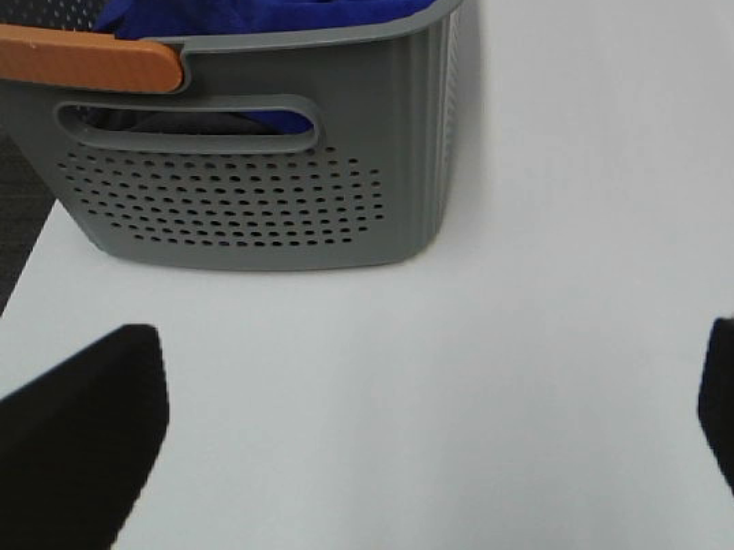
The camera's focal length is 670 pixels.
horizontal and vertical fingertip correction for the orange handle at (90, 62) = Left 138 mm; up 24 mm.
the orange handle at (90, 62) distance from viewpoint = 278 mm.
